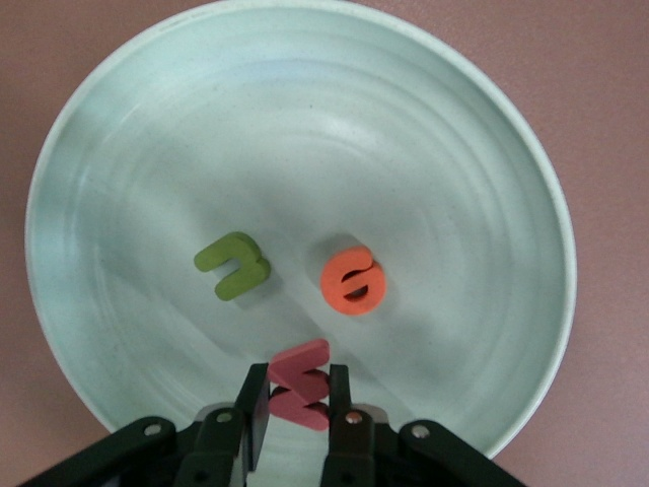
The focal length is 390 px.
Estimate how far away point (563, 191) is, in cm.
14.5
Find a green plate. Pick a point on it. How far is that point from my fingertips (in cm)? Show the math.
Where the fingertips would meet: pixel (301, 388), depth ≈ 16.4 cm
Green plate: pixel (487, 152), depth ≈ 13.2 cm
Forward = object depth − fingertip depth = 13.2 − 16.4 = -3.2 cm
Right of the fingertips ≈ 6.5 cm
Down from the fingertips ≈ -9.1 cm
Straight-line distance = √(forward² + right² + down²) = √((-3.2)² + 6.5² + (-9.1)²) = 11.6 cm
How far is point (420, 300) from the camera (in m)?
0.16
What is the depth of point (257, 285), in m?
0.17
